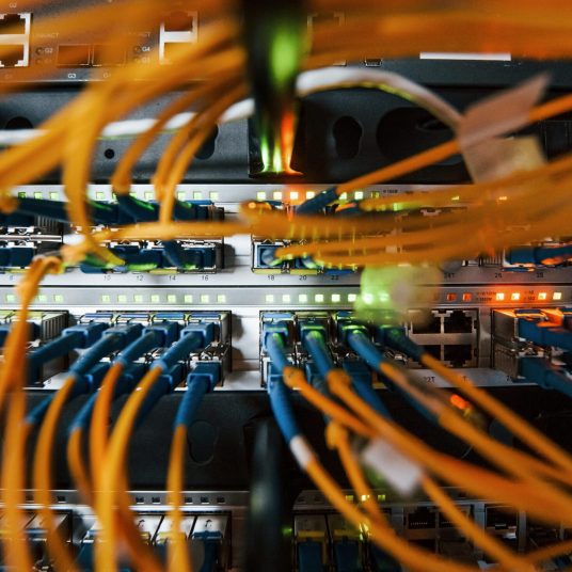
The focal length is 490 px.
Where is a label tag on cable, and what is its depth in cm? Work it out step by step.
Position in the image: (501, 112)
Opposite edges: (458, 139), (549, 79)
Span in pixels = √((549 - 458)² + (139 - 79)²) = 109 px
True span ≈ 3.9 cm
Depth = focal length · true span / span in pixels = 490 · 3.9 / 109 = 17.5 cm
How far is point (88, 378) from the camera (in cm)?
25.5
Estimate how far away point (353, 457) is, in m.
0.211
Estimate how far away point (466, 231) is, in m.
0.210
